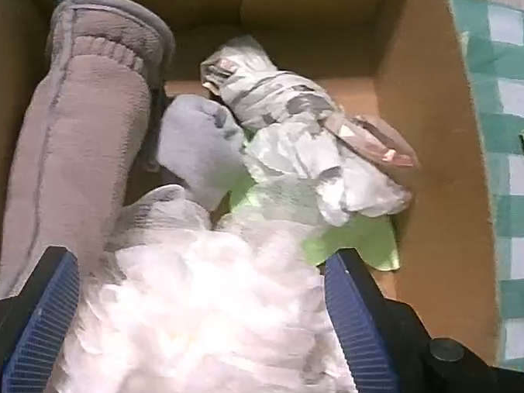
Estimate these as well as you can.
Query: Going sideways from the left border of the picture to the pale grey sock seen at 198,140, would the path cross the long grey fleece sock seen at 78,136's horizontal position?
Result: Yes
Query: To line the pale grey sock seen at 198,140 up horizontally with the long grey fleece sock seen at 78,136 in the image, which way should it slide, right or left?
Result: Left
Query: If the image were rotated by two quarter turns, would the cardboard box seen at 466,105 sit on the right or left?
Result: Left
